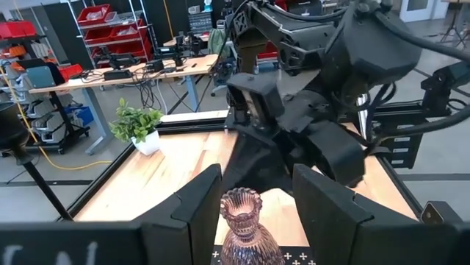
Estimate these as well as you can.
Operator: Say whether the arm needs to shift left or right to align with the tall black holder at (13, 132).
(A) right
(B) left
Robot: B
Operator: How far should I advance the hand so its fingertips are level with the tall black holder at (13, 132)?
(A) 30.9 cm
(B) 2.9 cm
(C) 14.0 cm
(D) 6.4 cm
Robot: D
